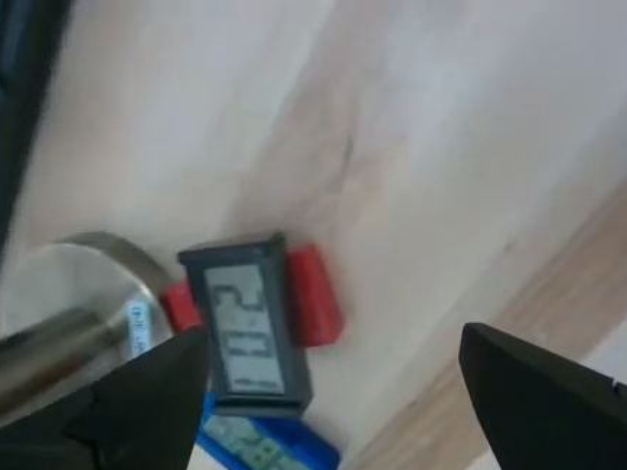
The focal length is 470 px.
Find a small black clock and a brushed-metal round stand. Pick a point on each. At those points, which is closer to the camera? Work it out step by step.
Small black clock: at (235, 267), depth ≈ 15.3 cm
Brushed-metal round stand: at (85, 281), depth ≈ 20.2 cm
Compare the depths: 15.3 < 20.2
Closer: small black clock
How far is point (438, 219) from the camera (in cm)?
16.0
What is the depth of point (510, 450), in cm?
8.6
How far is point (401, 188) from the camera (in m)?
0.161
